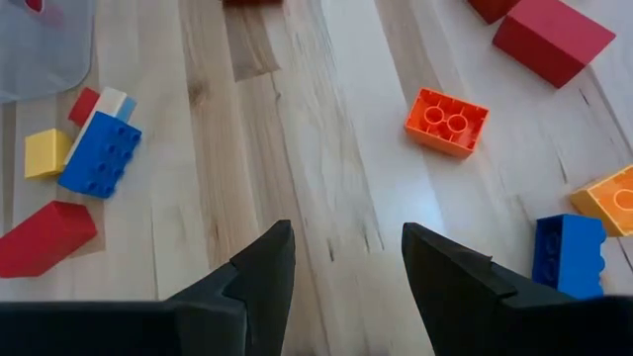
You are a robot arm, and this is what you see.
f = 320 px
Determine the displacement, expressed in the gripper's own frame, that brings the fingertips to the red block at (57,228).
In the end effector's own frame, reaching the red block at (57,228) takes a move of 8.2 inches to the left, 2.5 inches down and 4.5 inches forward.
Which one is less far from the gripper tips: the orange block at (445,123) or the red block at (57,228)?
Looks like the orange block.
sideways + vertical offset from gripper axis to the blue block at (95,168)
It's 7.3 inches to the left and 0.9 inches down.
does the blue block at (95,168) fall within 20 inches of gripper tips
yes
